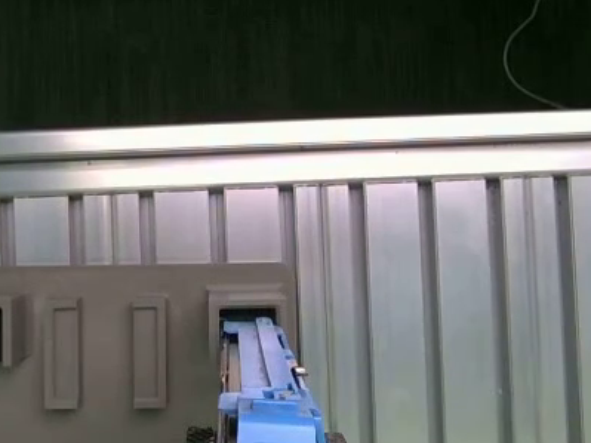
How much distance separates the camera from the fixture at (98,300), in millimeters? Depth: 311 millimeters.
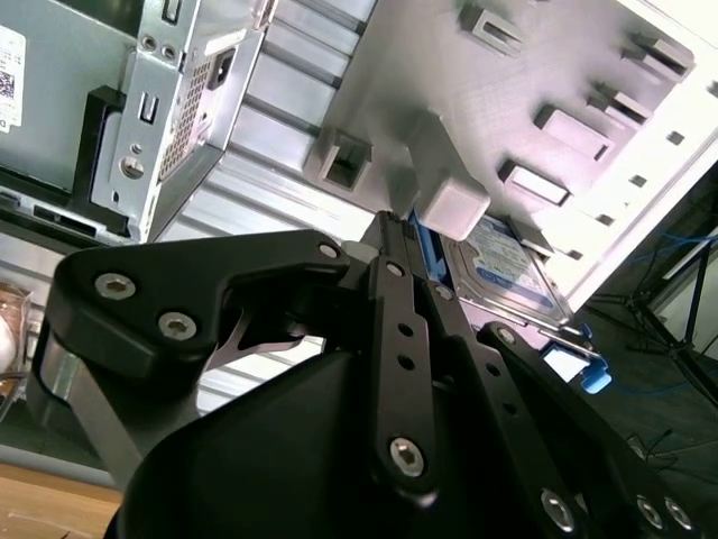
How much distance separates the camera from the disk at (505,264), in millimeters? Depth: 298 millimeters.
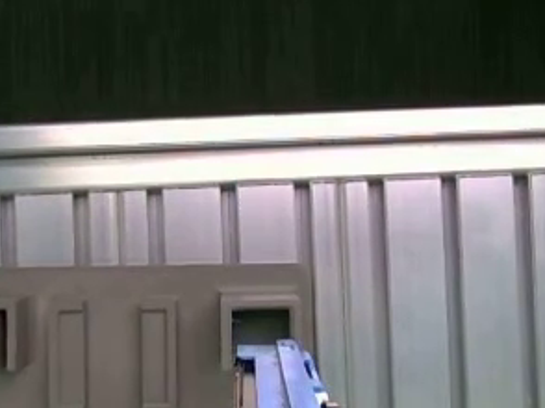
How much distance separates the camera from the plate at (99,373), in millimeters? Depth: 379 millimeters.
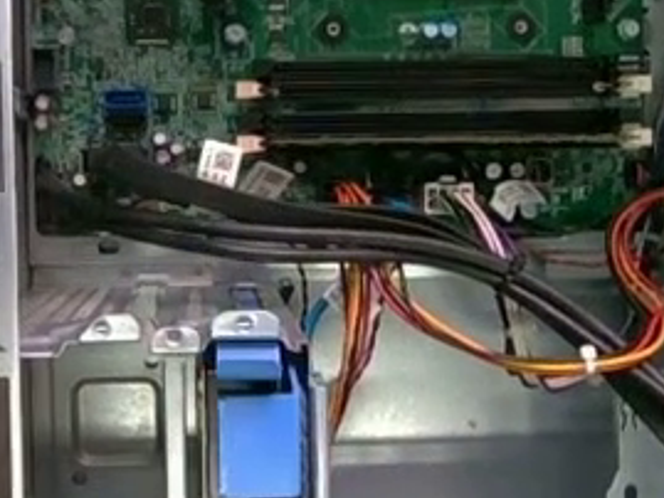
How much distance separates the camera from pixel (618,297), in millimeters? Depth: 408 millimeters.
